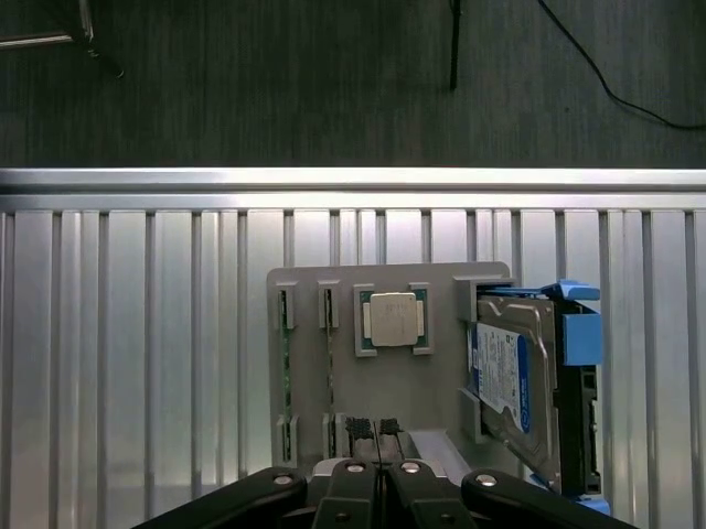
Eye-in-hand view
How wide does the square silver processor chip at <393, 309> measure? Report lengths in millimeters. 39 mm
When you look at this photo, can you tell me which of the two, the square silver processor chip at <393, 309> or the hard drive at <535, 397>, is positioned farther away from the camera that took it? the square silver processor chip
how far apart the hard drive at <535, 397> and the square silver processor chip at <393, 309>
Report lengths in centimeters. 13.8 cm
